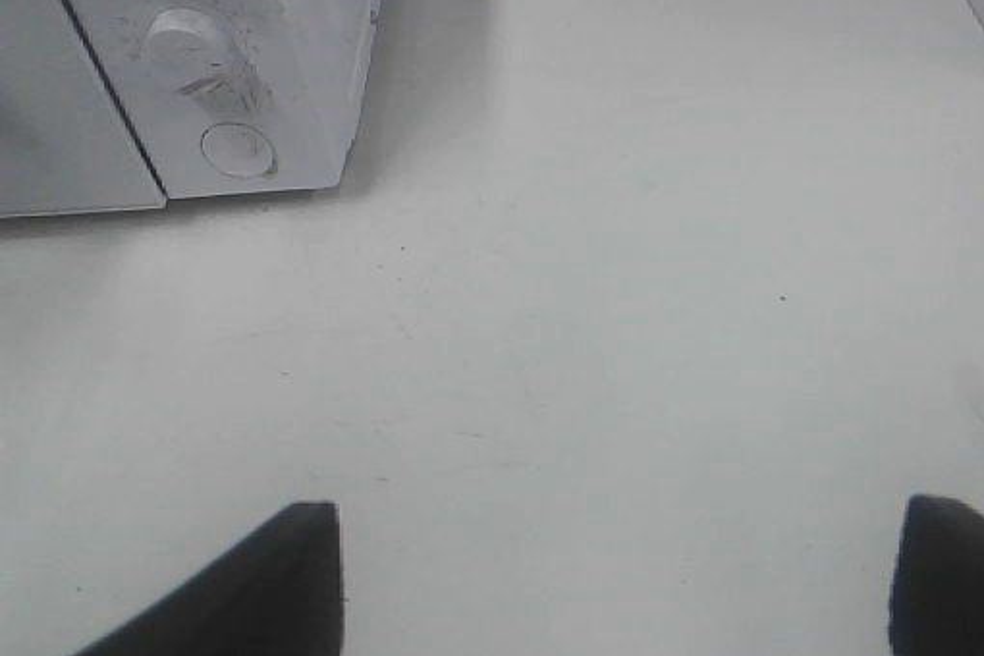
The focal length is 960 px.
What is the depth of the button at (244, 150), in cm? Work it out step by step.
Physical span ≈ 3.5 cm
Endpoints: (203, 150), (273, 150)
Apparent span = 273 − 203 = 70 px
Distance from the camera = focal length × physical span ÷ apparent span = 960 × 3.5 ÷ 70 = 48.0 cm
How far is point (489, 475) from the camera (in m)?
0.420
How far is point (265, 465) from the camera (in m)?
0.428
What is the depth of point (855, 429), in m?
0.430
